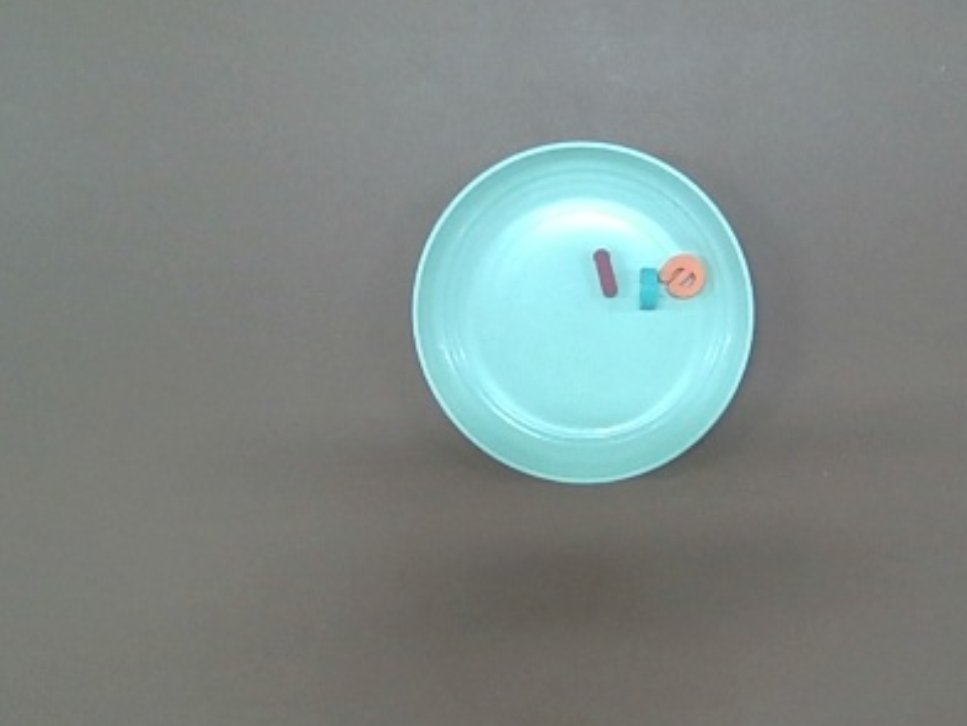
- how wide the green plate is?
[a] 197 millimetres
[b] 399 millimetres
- [a] 197 millimetres
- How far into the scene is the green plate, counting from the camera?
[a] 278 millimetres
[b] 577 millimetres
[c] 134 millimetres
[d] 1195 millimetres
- [b] 577 millimetres
